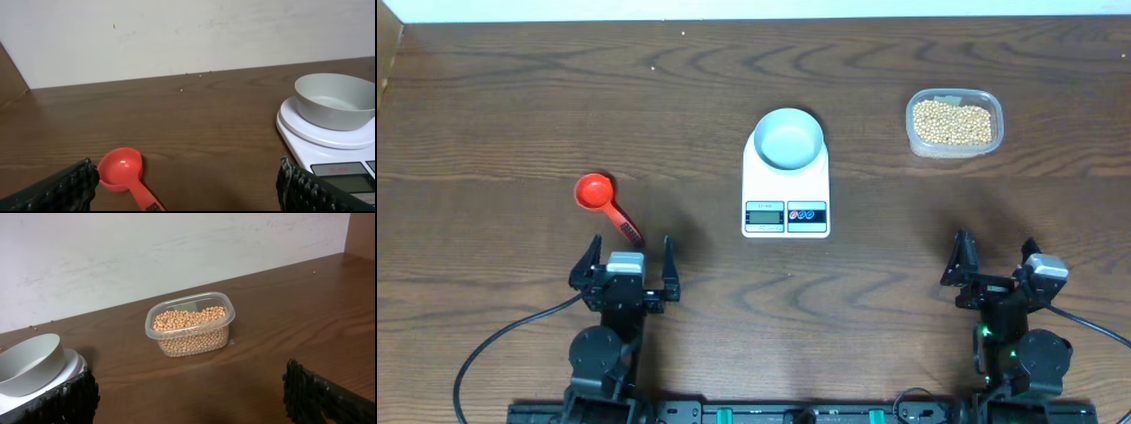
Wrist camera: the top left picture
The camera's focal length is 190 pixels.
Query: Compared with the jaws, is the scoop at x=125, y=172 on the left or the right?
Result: left
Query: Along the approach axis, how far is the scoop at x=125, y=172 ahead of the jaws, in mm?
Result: 145
